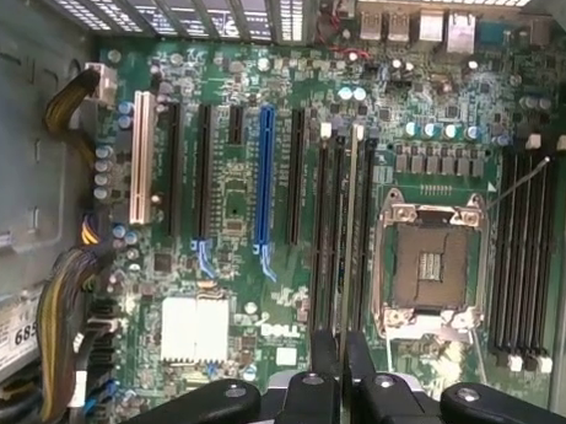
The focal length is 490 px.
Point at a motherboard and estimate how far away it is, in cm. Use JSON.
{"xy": [287, 192], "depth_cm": 32.2}
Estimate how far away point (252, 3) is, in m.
0.25
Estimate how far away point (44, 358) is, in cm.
24.8
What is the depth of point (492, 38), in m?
0.32
